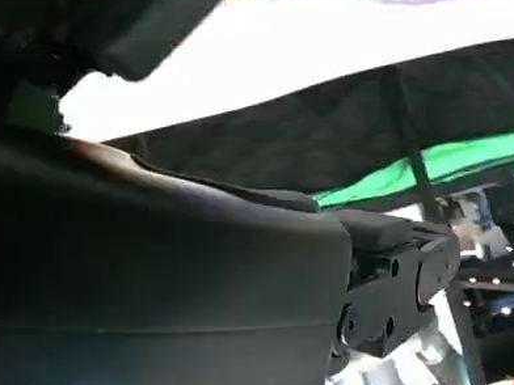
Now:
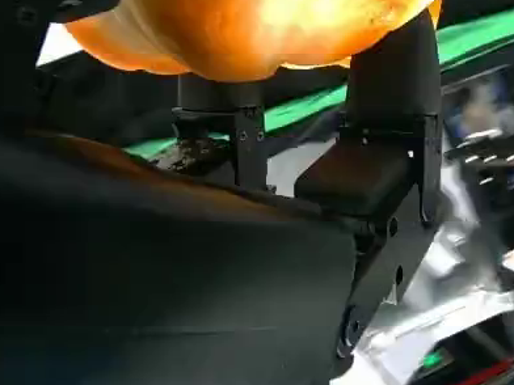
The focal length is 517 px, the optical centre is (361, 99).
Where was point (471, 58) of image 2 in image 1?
[463, 174]
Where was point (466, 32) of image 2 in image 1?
[459, 150]
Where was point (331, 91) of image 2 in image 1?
[335, 190]
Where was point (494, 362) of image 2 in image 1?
out of view
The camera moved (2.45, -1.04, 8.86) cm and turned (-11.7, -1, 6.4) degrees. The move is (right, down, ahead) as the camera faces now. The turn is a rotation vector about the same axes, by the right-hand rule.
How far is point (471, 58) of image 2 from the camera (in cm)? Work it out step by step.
Match in image 1: (463, 174)
Lens distortion: small
With the camera's turn undone = (463, 174) rotated by (11.7, 1, -6.4) degrees = (474, 56)
Shift in x = 474 - 471 = 3 px, too small to triangulate
Estimated depth ≈ 121.6 cm
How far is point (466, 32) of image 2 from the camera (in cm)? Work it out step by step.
Match in image 1: (459, 150)
Lens distortion: small
With the camera's turn undone = (459, 150) rotated by (11.7, 1, -6.4) degrees = (468, 32)
Shift in x = 468 - 466 = 2 px, too small to triangulate
Estimated depth ≈ 86.1 cm
